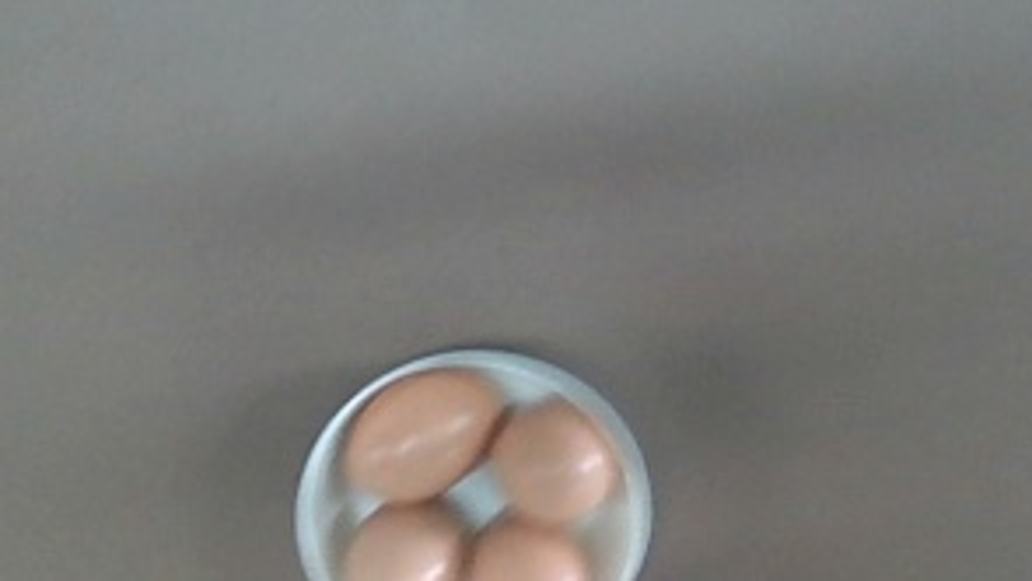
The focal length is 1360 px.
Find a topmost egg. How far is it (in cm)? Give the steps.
Position in the image: (421, 432)
Edges: (387, 498), (451, 370)
Size in the image = √((451 - 387)² + (498 - 370)²) = 143 px
Actual size ≈ 5.0 cm
Distance from the camera = focal length × actual size / size in the image = 1360 × 5.0 / 143 = 47.6 cm
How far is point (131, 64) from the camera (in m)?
0.469
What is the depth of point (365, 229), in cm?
48.5
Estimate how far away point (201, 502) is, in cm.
51.5
